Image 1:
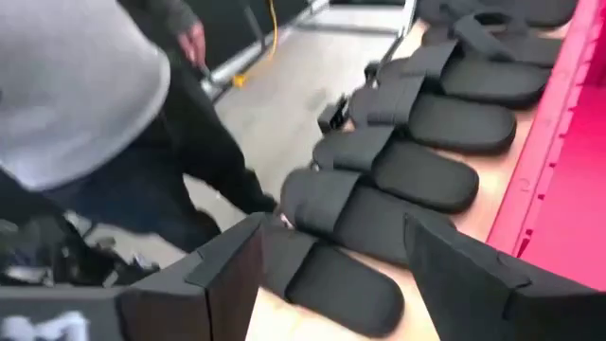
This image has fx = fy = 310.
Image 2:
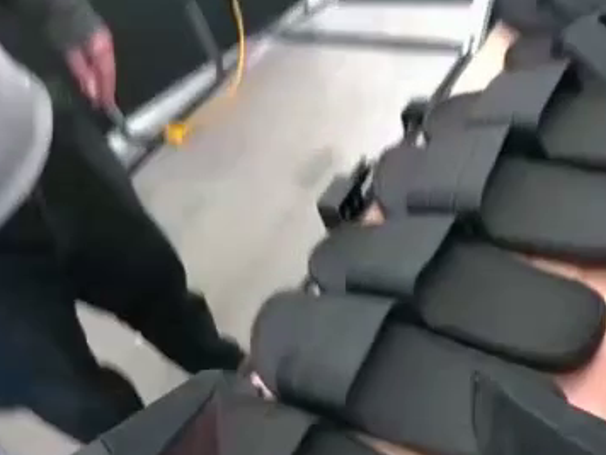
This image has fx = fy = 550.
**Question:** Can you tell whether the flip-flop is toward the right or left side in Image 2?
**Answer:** right

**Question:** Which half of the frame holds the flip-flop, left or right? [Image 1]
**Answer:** right

